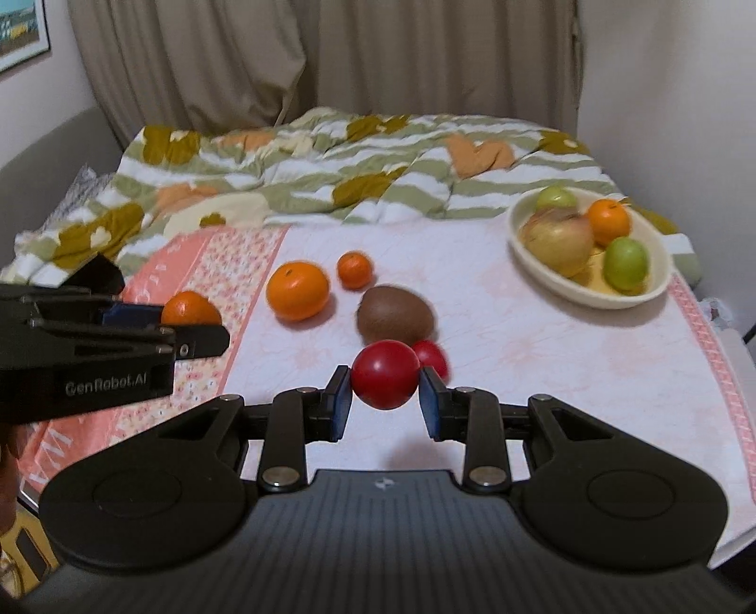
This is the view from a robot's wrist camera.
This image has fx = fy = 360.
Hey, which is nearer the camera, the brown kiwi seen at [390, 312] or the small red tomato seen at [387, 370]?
small red tomato

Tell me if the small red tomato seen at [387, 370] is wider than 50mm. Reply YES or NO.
NO

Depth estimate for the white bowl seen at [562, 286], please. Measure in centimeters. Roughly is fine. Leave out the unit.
28

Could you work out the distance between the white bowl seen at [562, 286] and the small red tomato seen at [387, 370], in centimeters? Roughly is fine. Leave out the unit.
22

